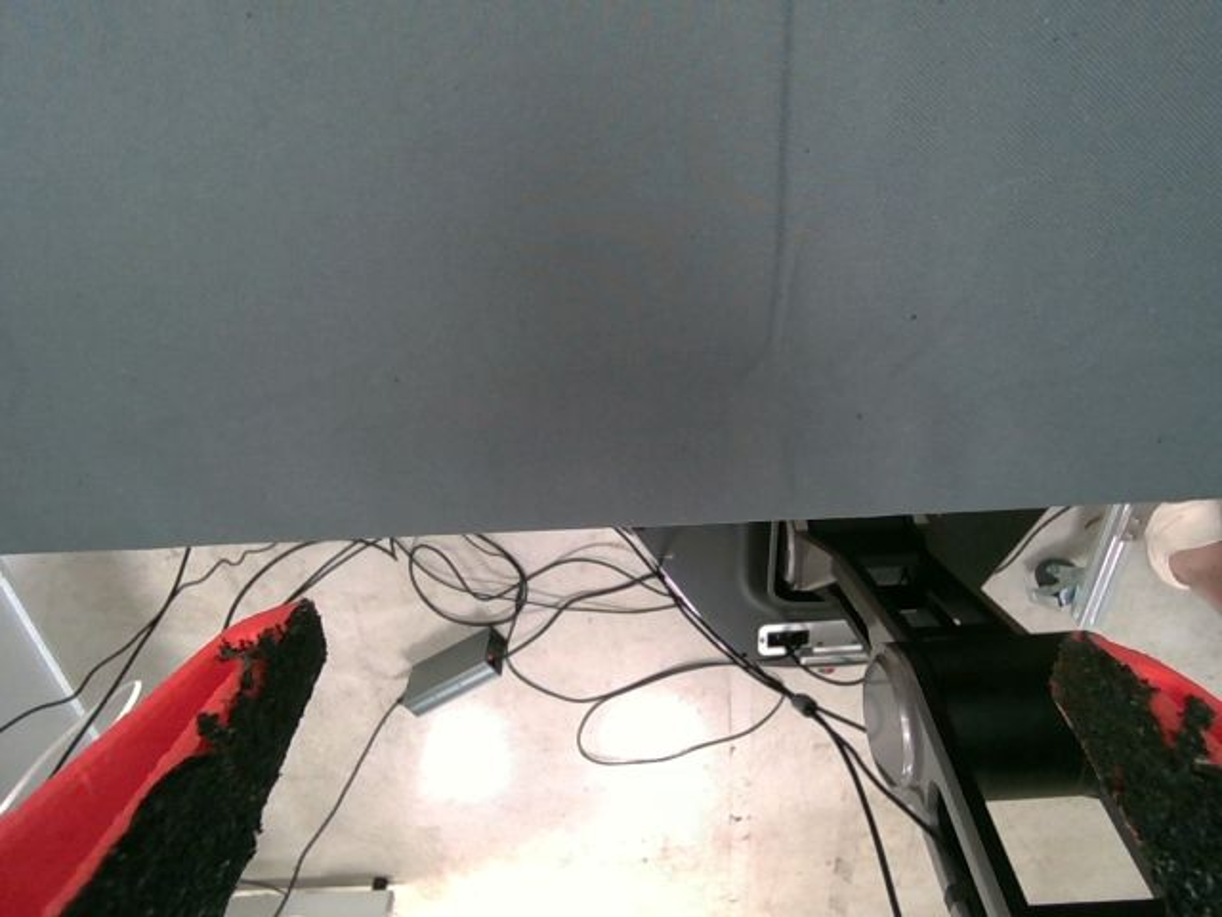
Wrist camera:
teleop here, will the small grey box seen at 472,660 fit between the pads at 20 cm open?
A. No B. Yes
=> B. Yes
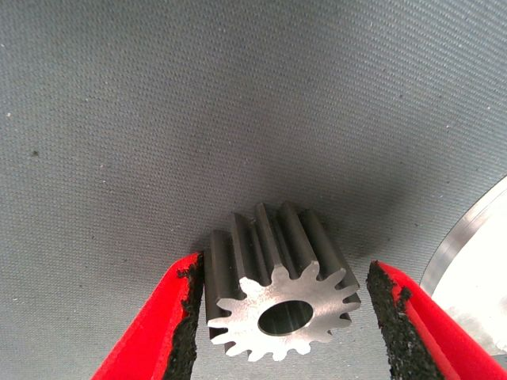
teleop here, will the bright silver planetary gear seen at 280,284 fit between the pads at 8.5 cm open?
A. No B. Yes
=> B. Yes
